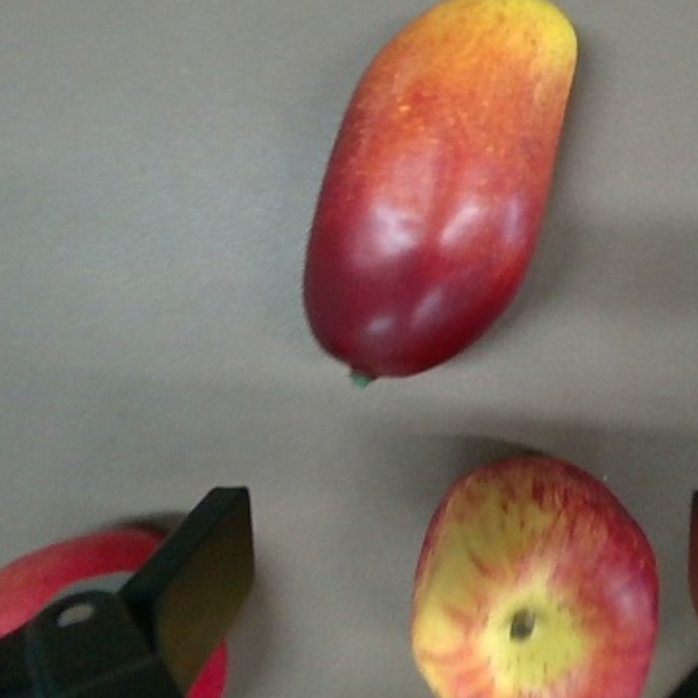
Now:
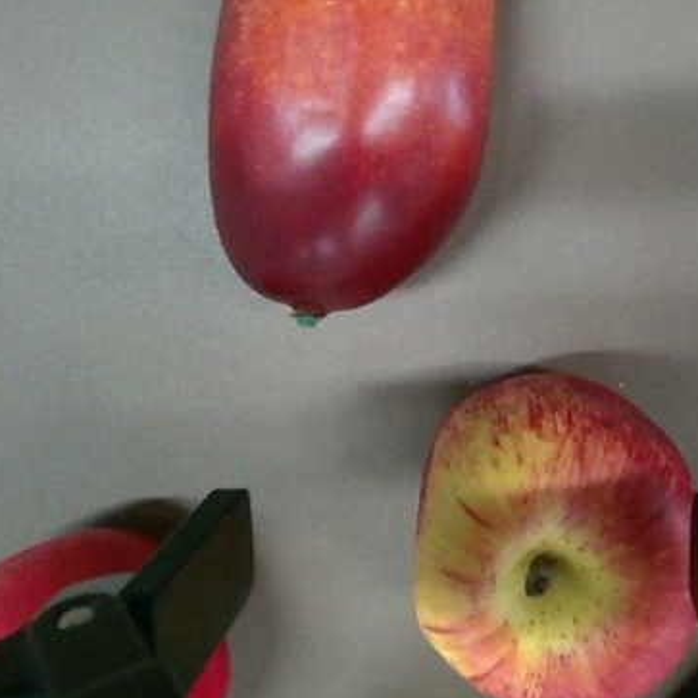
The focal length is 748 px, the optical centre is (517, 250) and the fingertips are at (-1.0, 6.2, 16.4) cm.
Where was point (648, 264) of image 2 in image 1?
[643, 378]
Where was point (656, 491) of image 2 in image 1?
[627, 568]
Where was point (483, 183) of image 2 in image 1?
[520, 291]
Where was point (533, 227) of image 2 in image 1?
[553, 332]
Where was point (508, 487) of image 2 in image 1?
[510, 545]
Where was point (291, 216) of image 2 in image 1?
[370, 297]
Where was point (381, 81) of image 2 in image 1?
[463, 206]
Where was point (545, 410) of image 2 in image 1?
[546, 487]
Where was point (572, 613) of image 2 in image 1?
[544, 660]
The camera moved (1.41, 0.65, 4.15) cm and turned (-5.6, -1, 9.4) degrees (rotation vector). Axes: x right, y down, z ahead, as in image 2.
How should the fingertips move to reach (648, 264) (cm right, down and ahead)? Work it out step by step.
In image 1: (643, 378)
Lens distortion: small
Corrected for the turn = (643, 378) rotated by (5.6, 1, -9.4) degrees = (668, 281)
Parallax in x = 668 - 648 = 20 px
Pixels from centre = 668 - 517 = 151 px
Depth = (focal length * move right - pixels from centre * move ahead) / parallax = (748 * 1.41 - 151 * 4.15) / 20 = (1054.68 - 626.65) / 20 = 428.03 / 20 = 21.4 cm
Right of the camera = (x - centre x) * depth / focal length = (648 - 517) * 21.4 / 748 = 3.7 cm
Down from the camera = (y - centre y) * depth / focal length = (264 - 250) * 21.4 / 748 = 0.4 cm
From the fingertips = (right, down, depth) - fingertips = (3.7, 0.4, 21.4) - (-1.0, 6.2, 16.4) = (4.7, -5.8, 5.0) cm
Would the fingertips close on that exact spot? no
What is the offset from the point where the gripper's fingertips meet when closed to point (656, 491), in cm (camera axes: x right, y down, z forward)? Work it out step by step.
In image 1: (627, 568)
Lens distortion: small
Corrected for the turn = (627, 568) rotated by (5.6, 1, -9.4) degrees = (679, 464)
Parallax in y = 464 - 491 = -27 px
Pixels from centre = 464 - 250 = 214 px
Depth = (focal length * move down - pixels from centre * move ahead) / parallax = (748 * 0.65 - 214 * 4.15) / (-27) = (486.2 - 888.1) / (-27) = -401.9 / (-27) = 14.9 cm
Right of the camera = (x - centre x) * depth / focal length = (656 - 517) * 14.9 / 748 = 2.8 cm
Down from the camera = (y - centre y) * depth / focal length = (491 - 250) * 14.9 / 748 = 4.8 cm
From the fingertips = (right, down, depth) - fingertips = (2.8, 4.8, 14.9) - (-1.0, 6.2, 16.4) = (3.8, -1.4, -1.5) cm
Would the fingertips close on that exact spot? maybe
